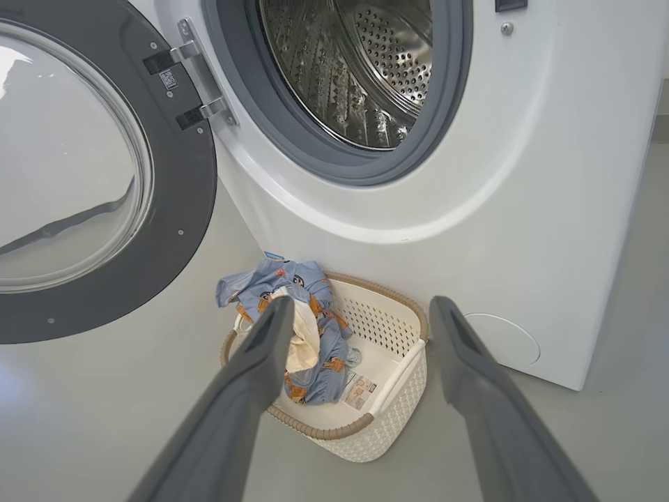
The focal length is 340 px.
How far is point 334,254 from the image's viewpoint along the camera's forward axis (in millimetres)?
551

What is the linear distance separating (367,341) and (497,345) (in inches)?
8.77

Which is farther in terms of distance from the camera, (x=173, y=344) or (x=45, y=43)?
(x=173, y=344)

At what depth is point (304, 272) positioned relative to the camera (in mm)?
564

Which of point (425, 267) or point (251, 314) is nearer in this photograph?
point (425, 267)

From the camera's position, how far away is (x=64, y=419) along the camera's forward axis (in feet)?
2.352

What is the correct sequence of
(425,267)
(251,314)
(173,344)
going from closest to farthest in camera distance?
(425,267)
(251,314)
(173,344)

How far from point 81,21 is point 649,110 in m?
0.531

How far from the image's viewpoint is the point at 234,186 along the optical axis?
1.976 feet

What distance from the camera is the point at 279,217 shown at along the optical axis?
1.901ft

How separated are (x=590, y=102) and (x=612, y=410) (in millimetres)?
401

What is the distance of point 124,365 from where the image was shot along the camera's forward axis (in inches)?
31.06

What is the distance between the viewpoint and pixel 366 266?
51.7 cm

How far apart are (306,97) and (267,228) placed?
233mm

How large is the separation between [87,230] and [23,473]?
536 mm

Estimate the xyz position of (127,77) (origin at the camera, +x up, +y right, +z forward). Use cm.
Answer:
(20.7, -24.6, 41.7)

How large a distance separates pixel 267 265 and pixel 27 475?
1.951 ft

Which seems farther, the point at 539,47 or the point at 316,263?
the point at 316,263

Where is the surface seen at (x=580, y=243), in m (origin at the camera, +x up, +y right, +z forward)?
(0.007, 0.218, 0.293)

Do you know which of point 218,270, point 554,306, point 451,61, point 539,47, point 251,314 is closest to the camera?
point 539,47

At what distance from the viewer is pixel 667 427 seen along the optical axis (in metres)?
0.381

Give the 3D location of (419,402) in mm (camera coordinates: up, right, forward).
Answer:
(-225, 127, 509)

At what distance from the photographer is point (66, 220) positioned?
43.7 centimetres
